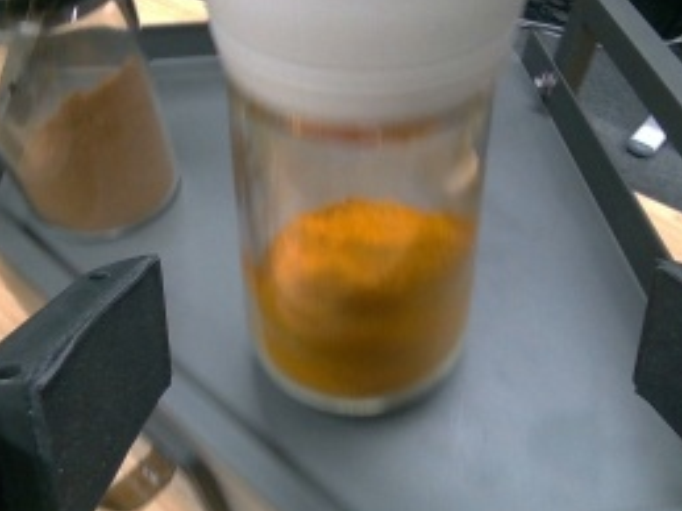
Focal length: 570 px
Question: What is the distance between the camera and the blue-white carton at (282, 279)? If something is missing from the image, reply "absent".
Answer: absent

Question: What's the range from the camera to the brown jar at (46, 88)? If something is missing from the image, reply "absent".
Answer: 17.5 cm

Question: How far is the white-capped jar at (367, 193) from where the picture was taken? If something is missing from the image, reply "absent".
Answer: 13.3 cm

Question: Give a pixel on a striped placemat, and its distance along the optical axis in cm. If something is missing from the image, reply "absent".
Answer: absent

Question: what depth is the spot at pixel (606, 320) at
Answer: 20.9 cm

